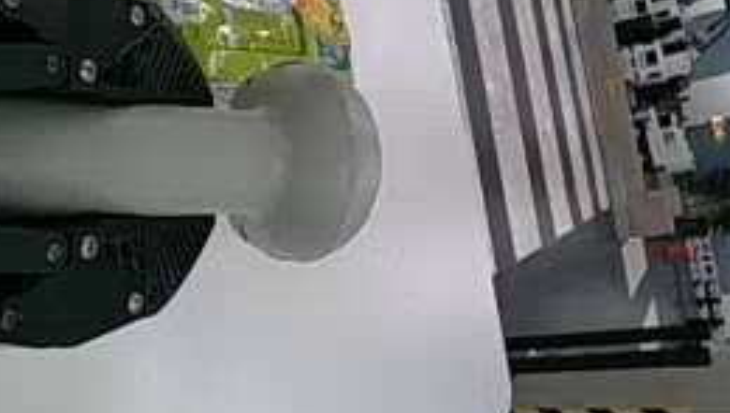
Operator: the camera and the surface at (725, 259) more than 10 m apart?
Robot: Yep.
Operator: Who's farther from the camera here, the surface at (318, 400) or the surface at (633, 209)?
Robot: surface at (633, 209)
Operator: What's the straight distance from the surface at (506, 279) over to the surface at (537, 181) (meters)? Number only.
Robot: 1.05
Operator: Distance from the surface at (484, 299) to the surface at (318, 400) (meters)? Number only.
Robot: 0.32
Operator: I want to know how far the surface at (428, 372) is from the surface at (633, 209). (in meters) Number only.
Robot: 6.42
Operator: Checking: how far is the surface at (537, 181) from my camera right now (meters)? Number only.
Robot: 3.89
